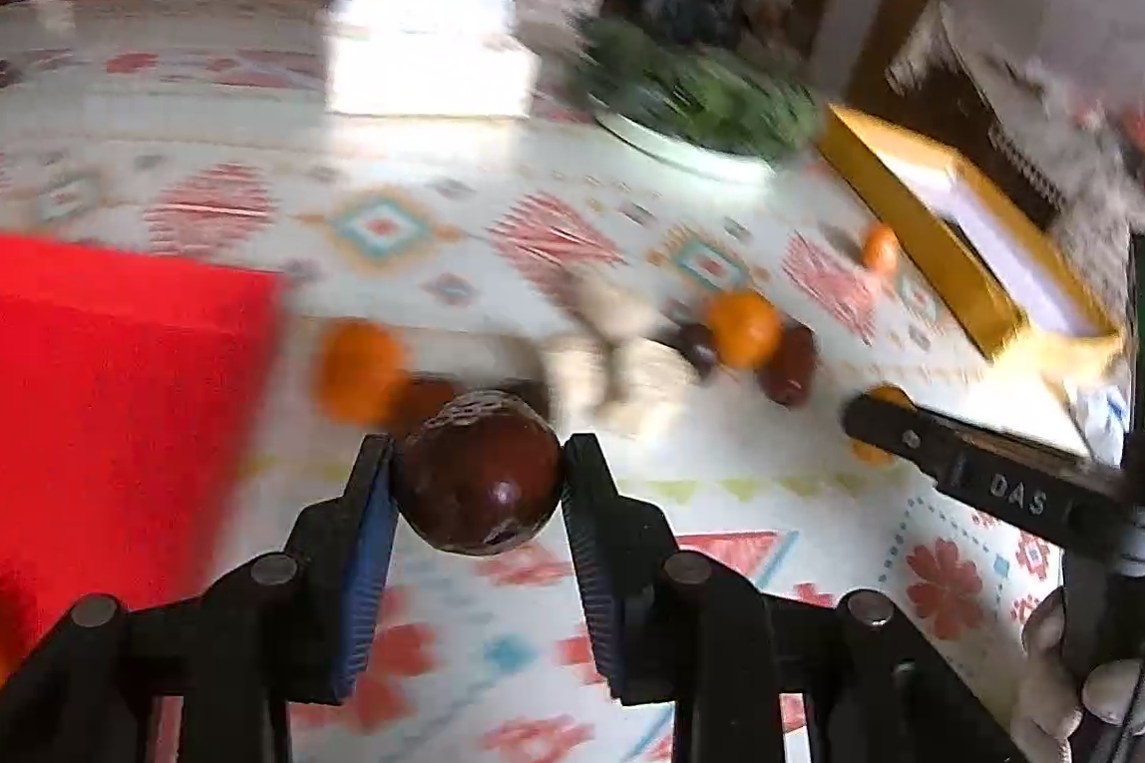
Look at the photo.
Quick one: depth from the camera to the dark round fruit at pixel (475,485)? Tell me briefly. It's roughly 4 inches from the lens.
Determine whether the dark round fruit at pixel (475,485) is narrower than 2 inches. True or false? true
